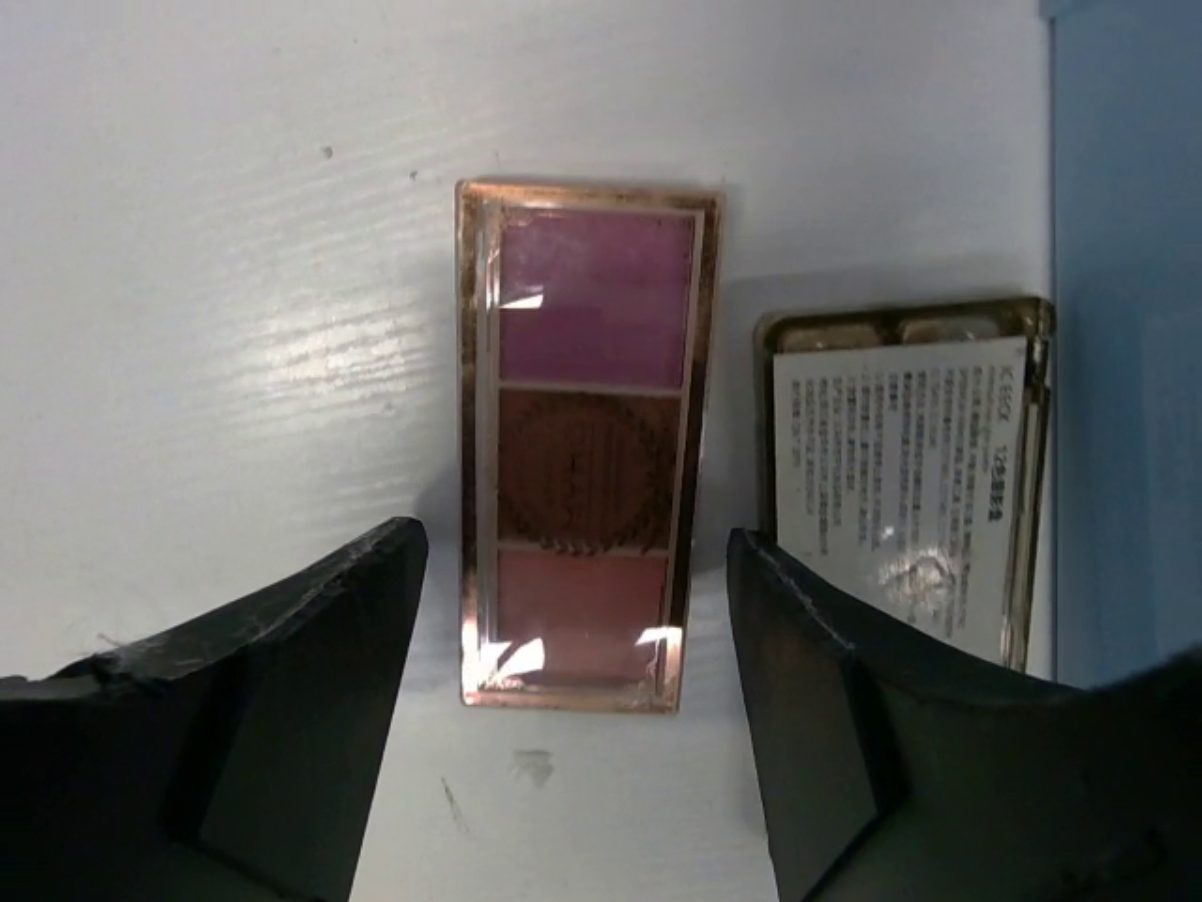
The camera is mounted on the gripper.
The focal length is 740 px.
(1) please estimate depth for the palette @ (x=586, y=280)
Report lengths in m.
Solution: 0.131m
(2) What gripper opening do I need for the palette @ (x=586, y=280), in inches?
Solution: 1.8in
